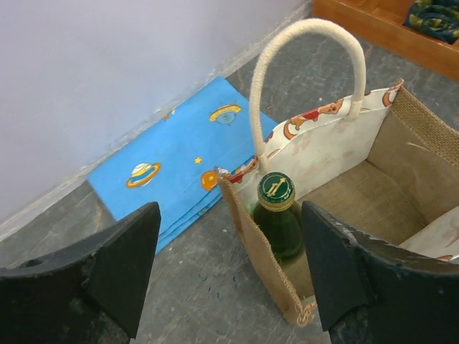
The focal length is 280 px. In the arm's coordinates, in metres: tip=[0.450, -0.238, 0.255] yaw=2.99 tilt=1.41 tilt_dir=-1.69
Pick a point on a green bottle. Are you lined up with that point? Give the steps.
Green bottle: pixel (276, 214)
Where the gripper would land if lowered vertically: (259, 270)
Offset right in the image ≈ 0.024 m
Offset up in the image ≈ 0.025 m
Image right, in the arm's axes = (cos(yaw), sin(yaw)) = (cos(2.99), sin(2.99)) = (-0.989, 0.151)
Image up, in the arm's axes = (-sin(yaw), cos(yaw)) = (-0.151, -0.989)
Move = offset right × image right + offset up × image up = 0.024 × (-0.989, 0.151) + 0.025 × (-0.151, -0.989) = (-0.028, -0.021) m
Goal = tip + move = (0.450, -0.238) + (-0.028, -0.021) = (0.422, -0.259) m
Distance to move = √((-0.028)² + (-0.021)²) = 0.035 m
Lined up (within 0.02 m)? 0.035 ≥ 0.02, so no
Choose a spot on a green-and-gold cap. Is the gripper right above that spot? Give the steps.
Green-and-gold cap: pixel (276, 189)
Where the gripper would land if lowered vertically: (259, 270)
Offset right in the image ≈ 0.025 m
Offset up in the image ≈ 0.033 m
Image right, in the arm's axes = (cos(yaw), sin(yaw)) = (cos(2.99), sin(2.99)) = (-0.989, 0.151)
Image up, in the arm's axes = (-sin(yaw), cos(yaw)) = (-0.151, -0.989)
Move = offset right × image right + offset up × image up = 0.025 × (-0.989, 0.151) + 0.033 × (-0.151, -0.989) = (-0.030, -0.029) m
Goal = tip + move = (0.450, -0.238) + (-0.030, -0.029) = (0.420, -0.267) m
Distance to move = √((-0.030)² + (-0.029)²) = 0.042 m
Lined up (within 0.02 m)? 0.042 ≥ 0.02, so no
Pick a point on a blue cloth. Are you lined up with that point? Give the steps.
Blue cloth: pixel (166, 166)
Where the gripper would land if lowered vertically: (259, 270)
Offset right in the image ≈ -0.140 m
Offset up in the image ≈ 0.169 m
Image right, in the arm's axes = (cos(yaw), sin(yaw)) = (cos(2.99), sin(2.99)) = (-0.989, 0.151)
Image up, in the arm's axes = (-sin(yaw), cos(yaw)) = (-0.151, -0.989)
Move = offset right × image right + offset up × image up = -0.140 × (-0.989, 0.151) + 0.169 × (-0.151, -0.989) = (0.113, -0.188) m
Goal = tip + move = (0.450, -0.238) + (0.113, -0.188) = (0.563, -0.426) m
Distance to move = √(0.113² + (-0.188)²) = 0.219 m
Lined up (within 0.02 m)? 0.219 ≥ 0.02, so no
